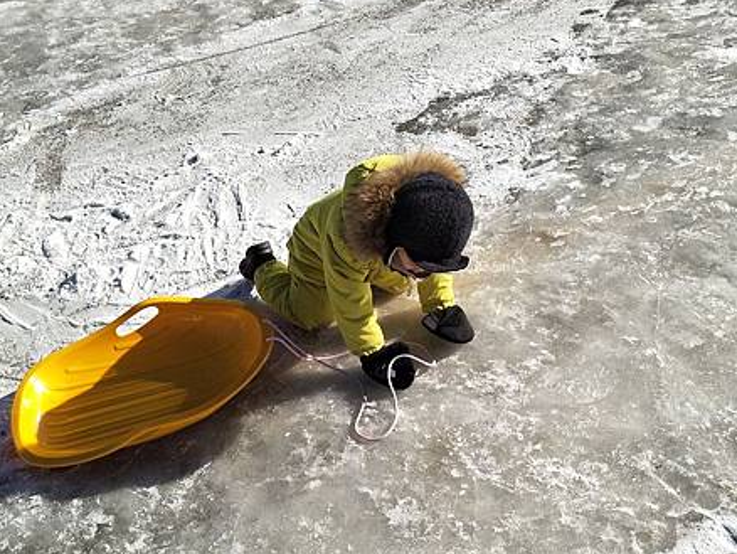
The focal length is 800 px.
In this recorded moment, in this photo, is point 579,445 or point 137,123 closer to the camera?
point 579,445

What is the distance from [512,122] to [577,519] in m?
1.87

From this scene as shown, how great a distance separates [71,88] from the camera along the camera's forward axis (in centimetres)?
390

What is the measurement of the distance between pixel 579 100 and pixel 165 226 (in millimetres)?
1749

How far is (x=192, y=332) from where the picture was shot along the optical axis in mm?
2497

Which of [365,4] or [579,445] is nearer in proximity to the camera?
[579,445]

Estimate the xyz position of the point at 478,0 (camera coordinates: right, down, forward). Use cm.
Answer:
(57, -141, 416)

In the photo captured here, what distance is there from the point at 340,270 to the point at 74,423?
2.91ft

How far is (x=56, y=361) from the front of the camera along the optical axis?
7.88ft

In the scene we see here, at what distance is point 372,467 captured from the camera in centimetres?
205

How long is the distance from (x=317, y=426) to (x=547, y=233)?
3.54 feet

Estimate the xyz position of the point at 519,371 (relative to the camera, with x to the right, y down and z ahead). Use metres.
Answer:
(0.43, 0.27, 2.25)

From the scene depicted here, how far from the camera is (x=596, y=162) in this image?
9.85 ft

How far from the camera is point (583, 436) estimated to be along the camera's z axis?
2.04m

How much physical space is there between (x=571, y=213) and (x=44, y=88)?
2.61 metres

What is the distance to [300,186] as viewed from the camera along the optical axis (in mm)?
3141

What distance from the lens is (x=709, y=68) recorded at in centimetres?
338

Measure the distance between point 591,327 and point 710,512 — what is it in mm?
669

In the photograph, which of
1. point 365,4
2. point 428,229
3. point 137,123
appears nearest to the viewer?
point 428,229

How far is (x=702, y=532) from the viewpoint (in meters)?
1.78

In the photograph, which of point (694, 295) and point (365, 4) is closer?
point (694, 295)

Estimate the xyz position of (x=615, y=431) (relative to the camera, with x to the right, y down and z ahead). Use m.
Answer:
(0.64, 0.40, 2.04)

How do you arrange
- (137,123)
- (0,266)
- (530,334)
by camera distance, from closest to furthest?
(530,334), (0,266), (137,123)
